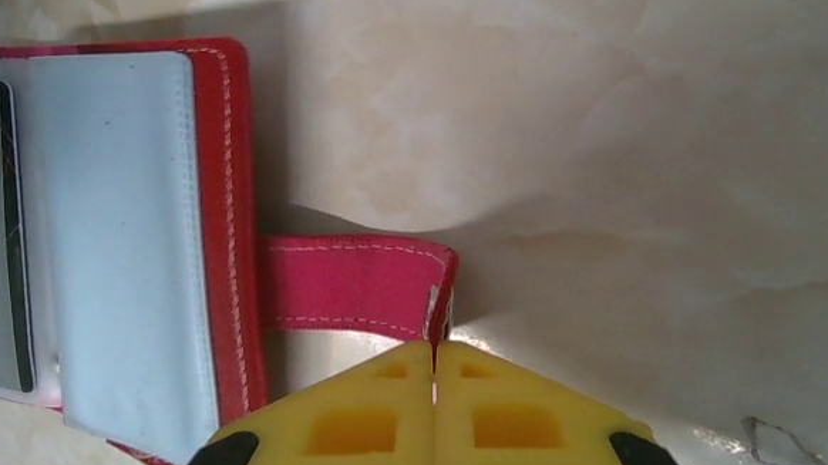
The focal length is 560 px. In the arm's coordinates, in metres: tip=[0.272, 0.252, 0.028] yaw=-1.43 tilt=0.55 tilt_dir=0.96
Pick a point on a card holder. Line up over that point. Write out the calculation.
Card holder: pixel (155, 285)
Spot straight below the gripper: (475, 329)
Error right in the image ≈ -0.066 m
Error up in the image ≈ 0.006 m
Image right, in the arm's axes = (cos(yaw), sin(yaw)) = (cos(-1.43), sin(-1.43)) = (0.140, -0.990)
Image up, in the arm's axes = (-sin(yaw), cos(yaw)) = (0.990, 0.140)
Move = error right × image right + error up × image up = -0.066 × (0.140, -0.990) + 0.006 × (0.990, 0.140) = (-0.003, 0.066) m
New position = tip + move = (0.272, 0.252) + (-0.003, 0.066) = (0.269, 0.318) m
Distance to move = √((-0.003)² + 0.066²) = 0.066 m
Lined up already (within 0.02 m)? 0.066 ≥ 0.02, so no
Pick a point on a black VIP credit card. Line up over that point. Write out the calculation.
Black VIP credit card: pixel (3, 317)
Spot straight below the gripper: (475, 329)
Error right in the image ≈ -0.126 m
Error up in the image ≈ -0.010 m (measured parallel to the ground, though from here the point appears above the landing spot)
Image right, in the arm's axes = (cos(yaw), sin(yaw)) = (cos(-1.43), sin(-1.43)) = (0.140, -0.990)
Image up, in the arm's axes = (-sin(yaw), cos(yaw)) = (0.990, 0.140)
Move = error right × image right + error up × image up = -0.126 × (0.140, -0.990) + (-0.010) × (0.990, 0.140) = (-0.028, 0.123) m
New position = tip + move = (0.272, 0.252) + (-0.028, 0.123) = (0.244, 0.375) m
Distance to move = √((-0.028)² + 0.123²) = 0.126 m
Lined up already (within 0.02 m)? 0.126 ≥ 0.02, so no
